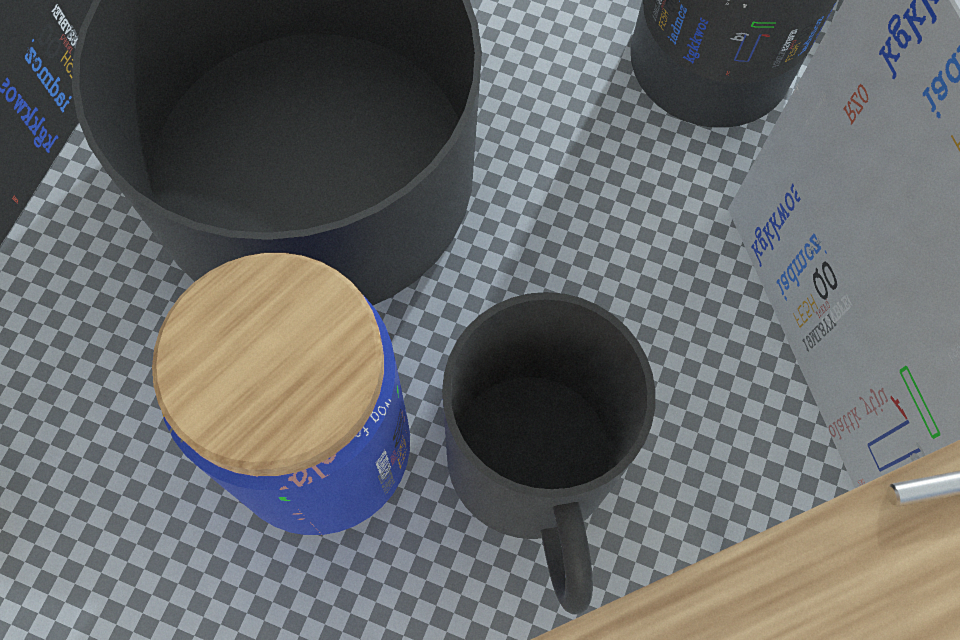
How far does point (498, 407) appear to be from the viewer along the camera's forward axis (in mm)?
447

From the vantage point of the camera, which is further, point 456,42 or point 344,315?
point 456,42

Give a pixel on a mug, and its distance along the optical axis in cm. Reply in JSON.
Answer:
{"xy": [545, 423], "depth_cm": 44.5}

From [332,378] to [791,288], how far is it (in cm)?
23.1

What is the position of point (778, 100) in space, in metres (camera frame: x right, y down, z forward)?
(0.155, -0.114, 0.504)

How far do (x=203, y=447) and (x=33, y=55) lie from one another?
68.2 centimetres

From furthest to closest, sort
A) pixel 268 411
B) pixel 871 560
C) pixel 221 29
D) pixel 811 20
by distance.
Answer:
1. pixel 221 29
2. pixel 811 20
3. pixel 268 411
4. pixel 871 560

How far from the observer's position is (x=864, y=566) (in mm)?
187

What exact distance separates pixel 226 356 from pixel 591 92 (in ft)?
0.897

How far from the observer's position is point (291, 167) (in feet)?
1.606

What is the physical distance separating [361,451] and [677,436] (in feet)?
0.577

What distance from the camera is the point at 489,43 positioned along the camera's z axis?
0.523 meters

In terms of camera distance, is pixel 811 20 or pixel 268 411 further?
pixel 811 20

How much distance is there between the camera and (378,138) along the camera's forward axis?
1.628 feet

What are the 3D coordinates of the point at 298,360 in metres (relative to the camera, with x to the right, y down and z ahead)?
(-0.060, 0.013, 0.321)

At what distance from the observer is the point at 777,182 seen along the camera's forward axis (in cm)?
42.8

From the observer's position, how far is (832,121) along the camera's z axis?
0.370 meters

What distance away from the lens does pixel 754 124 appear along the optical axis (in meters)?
0.508
